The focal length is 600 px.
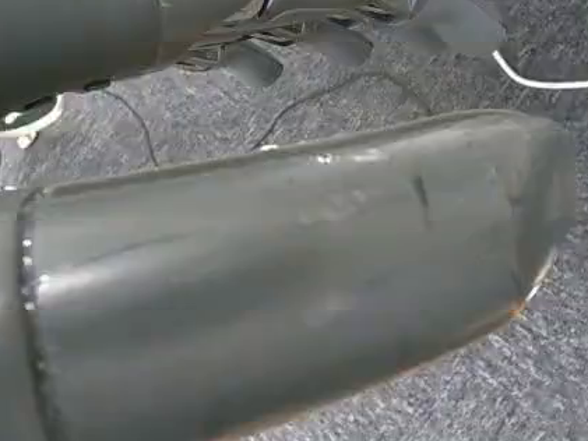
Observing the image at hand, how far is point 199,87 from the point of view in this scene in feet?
3.386

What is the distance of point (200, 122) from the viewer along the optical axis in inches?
39.27

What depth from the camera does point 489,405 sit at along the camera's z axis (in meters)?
0.619

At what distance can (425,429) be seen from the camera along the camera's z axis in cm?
64.8

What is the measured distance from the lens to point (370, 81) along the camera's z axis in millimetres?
843

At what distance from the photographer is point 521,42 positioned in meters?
0.735

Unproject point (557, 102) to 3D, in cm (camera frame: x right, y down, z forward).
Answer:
(31.6, -14.1, 68.3)

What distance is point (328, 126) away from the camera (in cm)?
85.5

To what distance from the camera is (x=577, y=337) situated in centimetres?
59.3

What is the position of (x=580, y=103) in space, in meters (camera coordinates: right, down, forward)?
(0.337, -0.137, 0.667)

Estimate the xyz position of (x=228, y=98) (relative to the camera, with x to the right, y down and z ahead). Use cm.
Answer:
(-10.5, -20.1, 98.4)

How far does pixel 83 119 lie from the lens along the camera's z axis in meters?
1.160
